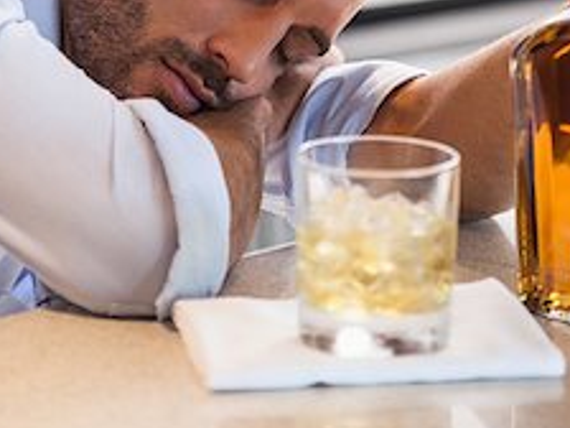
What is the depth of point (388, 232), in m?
1.017
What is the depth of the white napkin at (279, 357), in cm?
102.5
